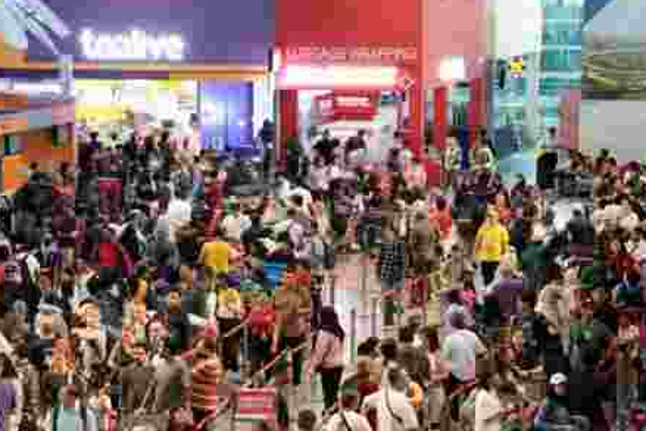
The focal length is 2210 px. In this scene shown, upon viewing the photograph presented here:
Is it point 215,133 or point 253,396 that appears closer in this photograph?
point 253,396

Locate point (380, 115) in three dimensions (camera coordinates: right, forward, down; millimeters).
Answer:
(1246, 48449, -2177)

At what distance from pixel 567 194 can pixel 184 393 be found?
22.8 m

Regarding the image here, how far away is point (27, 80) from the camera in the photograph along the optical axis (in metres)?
42.5

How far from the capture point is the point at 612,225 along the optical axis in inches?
1026

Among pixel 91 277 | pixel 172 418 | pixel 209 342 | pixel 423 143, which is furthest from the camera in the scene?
pixel 423 143

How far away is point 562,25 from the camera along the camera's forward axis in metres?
61.3

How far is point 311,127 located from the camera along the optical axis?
1747 inches

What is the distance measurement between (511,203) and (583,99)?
1629 centimetres

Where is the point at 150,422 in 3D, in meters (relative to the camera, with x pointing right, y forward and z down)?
(-1.40, 17.87, 1.68)

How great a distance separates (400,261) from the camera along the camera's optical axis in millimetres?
28250

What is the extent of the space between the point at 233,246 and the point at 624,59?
21.8 metres

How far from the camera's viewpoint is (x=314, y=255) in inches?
1026

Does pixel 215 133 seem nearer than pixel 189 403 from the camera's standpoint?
No

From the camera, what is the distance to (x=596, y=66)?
1835 inches

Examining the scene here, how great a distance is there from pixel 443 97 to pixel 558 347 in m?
24.2

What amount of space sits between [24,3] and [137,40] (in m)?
4.10

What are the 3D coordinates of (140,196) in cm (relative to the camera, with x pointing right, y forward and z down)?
(-265, 3207, -28)

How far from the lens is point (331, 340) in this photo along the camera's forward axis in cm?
2059

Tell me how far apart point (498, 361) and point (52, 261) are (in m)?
9.58

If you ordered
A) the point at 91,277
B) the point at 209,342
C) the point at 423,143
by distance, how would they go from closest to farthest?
the point at 209,342 < the point at 91,277 < the point at 423,143

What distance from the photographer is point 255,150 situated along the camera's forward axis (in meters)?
43.2

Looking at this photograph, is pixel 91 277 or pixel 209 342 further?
pixel 91 277
